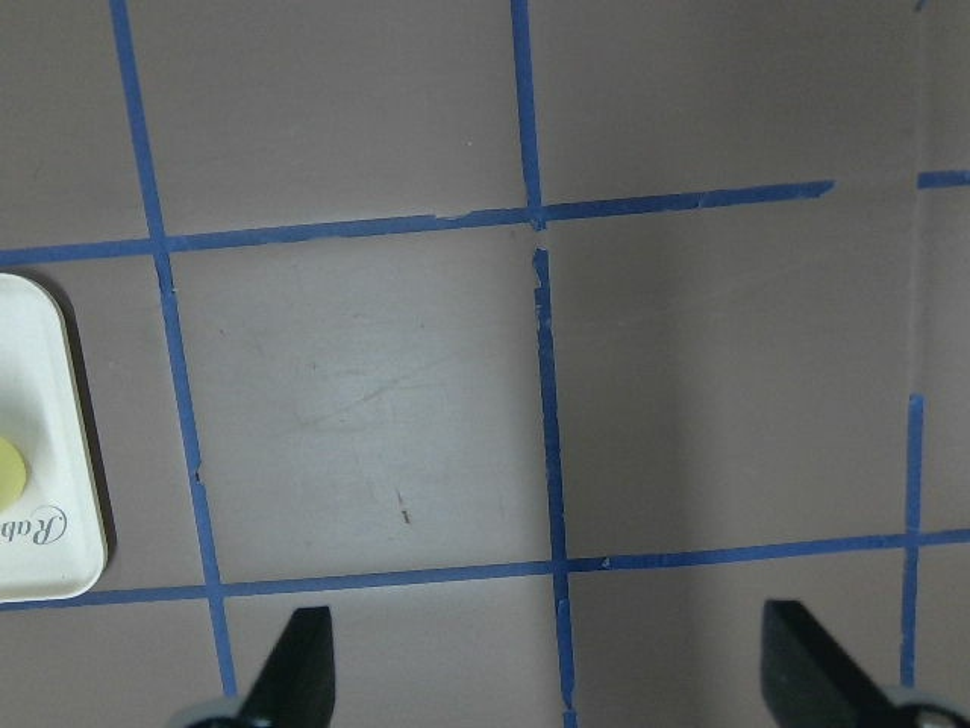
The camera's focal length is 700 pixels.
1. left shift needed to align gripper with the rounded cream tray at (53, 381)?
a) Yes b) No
a)
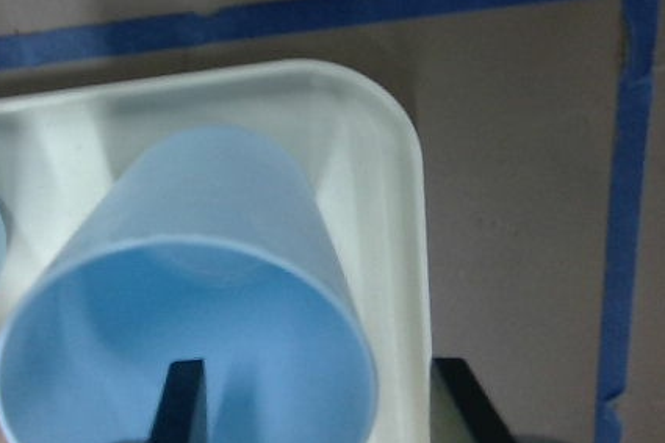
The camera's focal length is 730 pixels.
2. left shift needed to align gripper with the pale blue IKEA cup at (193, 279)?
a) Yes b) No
a)
